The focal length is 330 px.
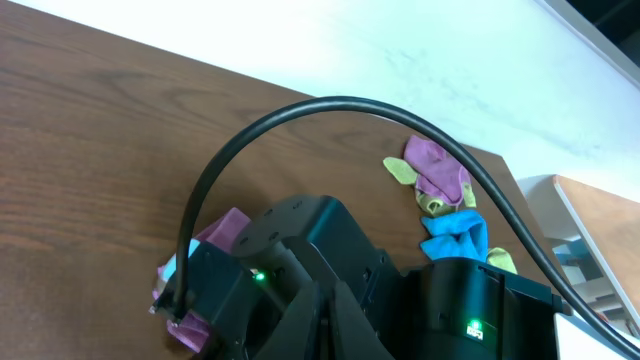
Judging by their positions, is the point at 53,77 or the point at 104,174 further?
the point at 53,77

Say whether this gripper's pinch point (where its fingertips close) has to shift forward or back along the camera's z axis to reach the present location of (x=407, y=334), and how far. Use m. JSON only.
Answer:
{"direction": "forward", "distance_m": 0.074}

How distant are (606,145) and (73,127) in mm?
1470

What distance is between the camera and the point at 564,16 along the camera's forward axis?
2.165 ft

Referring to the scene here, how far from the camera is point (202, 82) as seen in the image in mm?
554

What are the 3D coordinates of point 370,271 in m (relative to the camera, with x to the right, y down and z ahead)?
(0.028, 0.052, 0.188)

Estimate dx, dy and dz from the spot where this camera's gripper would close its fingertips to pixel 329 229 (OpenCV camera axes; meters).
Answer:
(0.005, -0.008, 0.077)

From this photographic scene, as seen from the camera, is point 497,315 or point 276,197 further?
point 276,197

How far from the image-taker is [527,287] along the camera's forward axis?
0.561ft

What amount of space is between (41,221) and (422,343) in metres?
0.387

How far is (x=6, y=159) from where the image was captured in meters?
0.348

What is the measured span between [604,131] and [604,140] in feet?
0.216

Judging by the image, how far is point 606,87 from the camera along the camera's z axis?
85.0 centimetres

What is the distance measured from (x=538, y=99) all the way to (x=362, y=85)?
50.2 centimetres

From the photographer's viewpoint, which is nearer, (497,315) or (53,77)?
(497,315)

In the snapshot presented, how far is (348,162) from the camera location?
0.640 meters

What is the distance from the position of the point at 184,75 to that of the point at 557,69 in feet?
2.725

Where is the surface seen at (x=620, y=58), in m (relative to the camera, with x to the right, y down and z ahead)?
(0.746, -0.306, 0.805)

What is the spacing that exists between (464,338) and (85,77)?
0.539m

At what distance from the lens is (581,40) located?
70.8cm

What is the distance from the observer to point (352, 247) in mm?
183

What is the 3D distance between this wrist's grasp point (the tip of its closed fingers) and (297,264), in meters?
0.077

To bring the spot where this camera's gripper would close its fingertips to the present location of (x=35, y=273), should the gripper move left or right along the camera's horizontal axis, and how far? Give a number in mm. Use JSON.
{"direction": "left", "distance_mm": 277}

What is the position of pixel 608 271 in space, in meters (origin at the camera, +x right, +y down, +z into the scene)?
(0.903, 0.286, 1.014)

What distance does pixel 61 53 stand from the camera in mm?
446

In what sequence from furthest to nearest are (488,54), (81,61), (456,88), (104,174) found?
(456,88) > (488,54) > (81,61) > (104,174)

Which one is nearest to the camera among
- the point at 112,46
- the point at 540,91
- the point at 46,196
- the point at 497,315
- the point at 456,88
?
the point at 497,315
